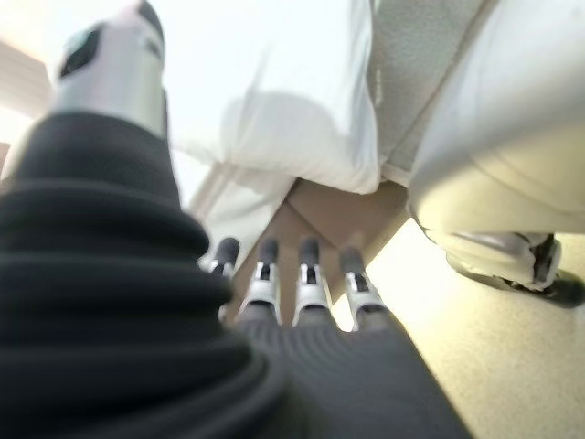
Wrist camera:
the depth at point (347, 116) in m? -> Its depth is about 0.286 m.
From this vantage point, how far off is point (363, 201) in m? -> The camera is 0.408 m from point (363, 201).
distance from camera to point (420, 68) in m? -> Somewhere near 0.308 m.
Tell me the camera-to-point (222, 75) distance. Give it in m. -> Close to 0.305 m.
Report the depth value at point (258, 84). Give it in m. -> Somewhere near 0.295 m.
